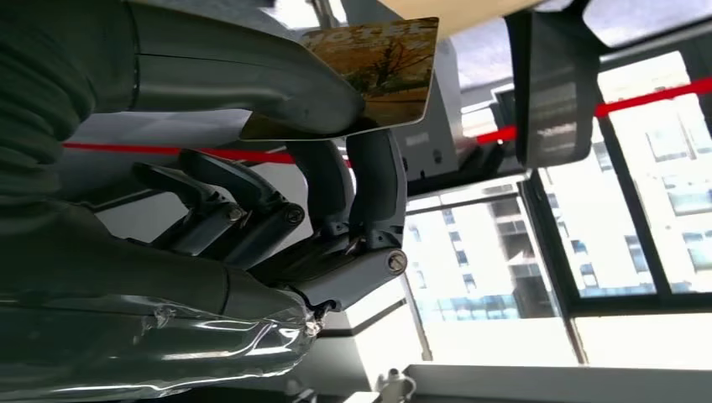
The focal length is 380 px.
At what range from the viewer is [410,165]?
1810 millimetres

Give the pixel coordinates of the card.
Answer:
[382,71]
